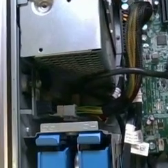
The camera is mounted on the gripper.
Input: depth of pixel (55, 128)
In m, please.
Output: ~0.201 m
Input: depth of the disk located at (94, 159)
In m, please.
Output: ~0.192 m
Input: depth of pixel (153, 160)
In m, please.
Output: ~0.313 m
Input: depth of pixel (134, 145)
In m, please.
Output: ~0.264 m
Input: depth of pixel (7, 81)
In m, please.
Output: ~0.202 m
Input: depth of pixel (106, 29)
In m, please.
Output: ~0.240 m
